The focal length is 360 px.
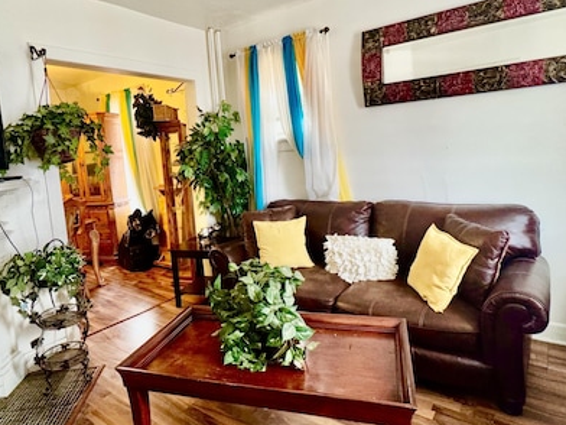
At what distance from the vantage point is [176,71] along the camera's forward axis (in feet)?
10.4

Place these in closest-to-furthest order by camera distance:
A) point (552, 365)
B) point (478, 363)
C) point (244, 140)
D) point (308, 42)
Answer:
point (478, 363), point (552, 365), point (308, 42), point (244, 140)

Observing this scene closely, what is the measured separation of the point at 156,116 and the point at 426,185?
259cm

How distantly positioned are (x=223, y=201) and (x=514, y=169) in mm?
2330

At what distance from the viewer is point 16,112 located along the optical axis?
2.17 m

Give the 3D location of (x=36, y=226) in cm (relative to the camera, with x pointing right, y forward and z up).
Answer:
(-164, 231, -8)

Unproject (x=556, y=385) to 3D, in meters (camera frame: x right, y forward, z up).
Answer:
(1.43, 2.03, -0.89)

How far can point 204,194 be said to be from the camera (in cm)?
344

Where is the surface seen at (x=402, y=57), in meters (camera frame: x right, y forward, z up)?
(0.88, 2.61, 1.17)

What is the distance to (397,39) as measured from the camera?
259 centimetres

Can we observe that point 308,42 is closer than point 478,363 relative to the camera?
No

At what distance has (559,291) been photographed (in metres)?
2.39

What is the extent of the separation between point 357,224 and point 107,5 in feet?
8.42

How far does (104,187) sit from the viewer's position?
4.41 meters

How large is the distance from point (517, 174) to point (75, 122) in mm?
2823

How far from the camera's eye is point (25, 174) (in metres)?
2.23

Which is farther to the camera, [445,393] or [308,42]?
[308,42]

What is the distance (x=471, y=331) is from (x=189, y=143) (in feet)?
8.25

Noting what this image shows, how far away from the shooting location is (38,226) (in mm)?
2322

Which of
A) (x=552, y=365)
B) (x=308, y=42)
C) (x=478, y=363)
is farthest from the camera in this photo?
(x=308, y=42)

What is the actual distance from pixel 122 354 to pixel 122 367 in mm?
1195

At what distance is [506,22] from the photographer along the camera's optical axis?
7.36ft

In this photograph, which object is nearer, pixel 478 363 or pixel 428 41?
pixel 478 363
